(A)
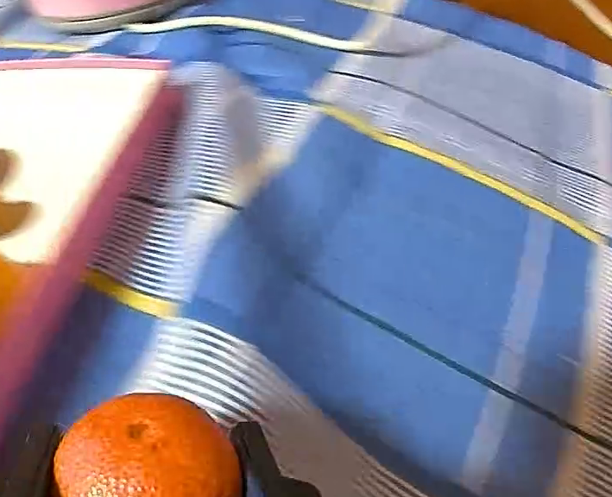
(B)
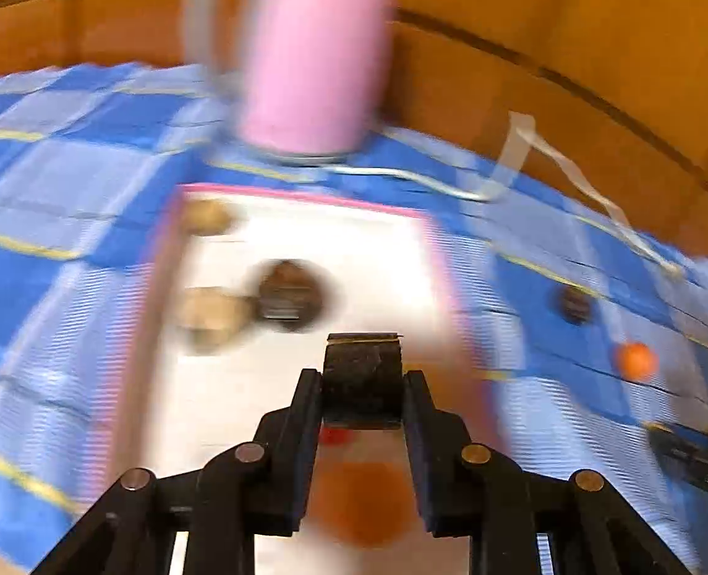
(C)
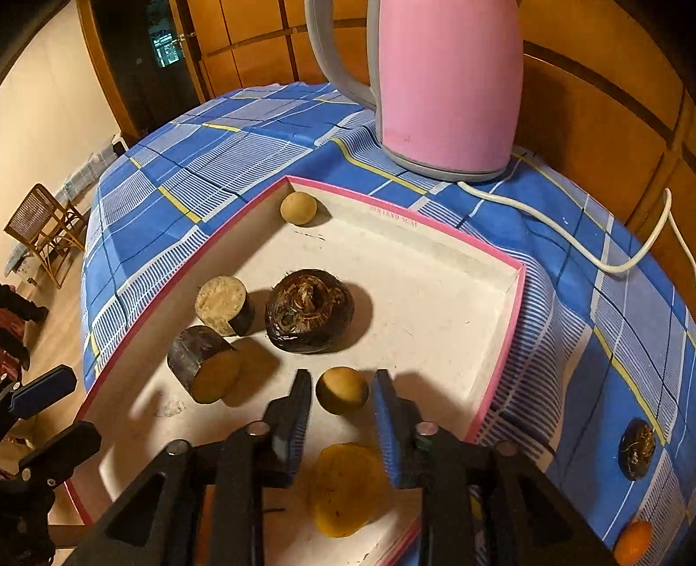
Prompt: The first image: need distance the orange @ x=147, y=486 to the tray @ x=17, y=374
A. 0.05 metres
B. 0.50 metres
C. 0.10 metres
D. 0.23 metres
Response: C. 0.10 metres

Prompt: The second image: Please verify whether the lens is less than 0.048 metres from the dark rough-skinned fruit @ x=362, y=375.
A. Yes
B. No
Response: B. No

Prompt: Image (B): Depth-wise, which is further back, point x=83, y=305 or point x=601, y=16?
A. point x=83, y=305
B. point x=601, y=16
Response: B. point x=601, y=16

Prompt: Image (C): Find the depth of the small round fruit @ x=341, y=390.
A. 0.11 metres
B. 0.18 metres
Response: A. 0.11 metres

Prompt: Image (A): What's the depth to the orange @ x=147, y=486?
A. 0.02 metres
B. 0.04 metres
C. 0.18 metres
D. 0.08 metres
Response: D. 0.08 metres

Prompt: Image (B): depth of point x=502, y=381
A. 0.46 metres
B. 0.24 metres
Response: B. 0.24 metres

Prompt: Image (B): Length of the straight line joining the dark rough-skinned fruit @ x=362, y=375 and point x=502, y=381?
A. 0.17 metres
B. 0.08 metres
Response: A. 0.17 metres

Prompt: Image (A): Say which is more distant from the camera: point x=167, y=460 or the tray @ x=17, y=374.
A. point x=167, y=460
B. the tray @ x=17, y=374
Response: B. the tray @ x=17, y=374

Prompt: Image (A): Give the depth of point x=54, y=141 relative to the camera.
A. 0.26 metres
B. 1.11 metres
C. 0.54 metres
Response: A. 0.26 metres

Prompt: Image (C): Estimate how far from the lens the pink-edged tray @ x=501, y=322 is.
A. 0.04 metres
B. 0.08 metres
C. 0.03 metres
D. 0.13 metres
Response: D. 0.13 metres

